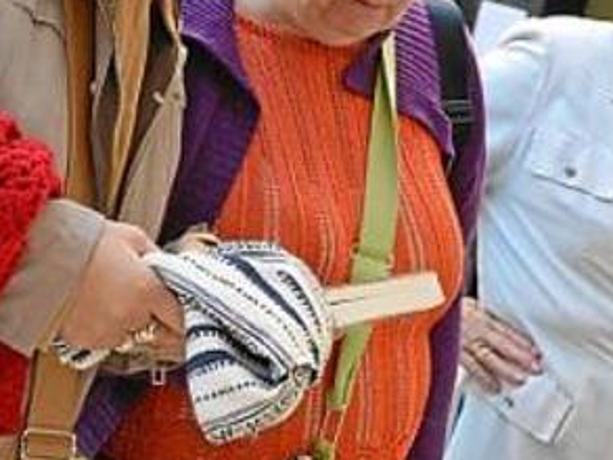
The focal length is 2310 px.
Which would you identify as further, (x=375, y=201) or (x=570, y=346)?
(x=570, y=346)

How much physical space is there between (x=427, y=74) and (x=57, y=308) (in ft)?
3.05

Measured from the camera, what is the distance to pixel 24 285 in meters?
1.73

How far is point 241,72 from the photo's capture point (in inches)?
90.6

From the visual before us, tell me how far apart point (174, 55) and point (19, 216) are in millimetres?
349

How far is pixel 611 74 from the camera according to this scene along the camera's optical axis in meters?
3.13

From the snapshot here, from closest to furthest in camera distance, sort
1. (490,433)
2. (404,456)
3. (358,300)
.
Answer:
(358,300) → (404,456) → (490,433)

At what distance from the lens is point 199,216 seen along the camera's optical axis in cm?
222

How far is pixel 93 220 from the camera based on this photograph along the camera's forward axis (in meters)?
1.75

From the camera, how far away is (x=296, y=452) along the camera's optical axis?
224cm

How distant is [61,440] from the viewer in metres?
1.88

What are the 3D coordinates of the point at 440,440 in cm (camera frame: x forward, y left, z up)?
(273, -16, -25)

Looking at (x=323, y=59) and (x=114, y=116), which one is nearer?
(x=114, y=116)

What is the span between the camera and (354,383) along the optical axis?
2.41 metres

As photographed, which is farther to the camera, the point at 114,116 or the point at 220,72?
the point at 220,72

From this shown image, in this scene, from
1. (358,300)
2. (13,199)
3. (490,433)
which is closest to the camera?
(13,199)

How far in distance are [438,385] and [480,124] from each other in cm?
31

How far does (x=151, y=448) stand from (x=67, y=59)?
1.48ft

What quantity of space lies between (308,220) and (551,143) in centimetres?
88

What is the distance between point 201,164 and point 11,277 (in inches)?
21.3

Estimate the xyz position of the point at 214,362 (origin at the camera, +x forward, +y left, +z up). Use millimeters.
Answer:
(1782, 71, -102)

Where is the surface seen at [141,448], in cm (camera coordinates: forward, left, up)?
(216, 15, -20)

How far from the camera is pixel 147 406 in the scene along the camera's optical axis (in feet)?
7.04
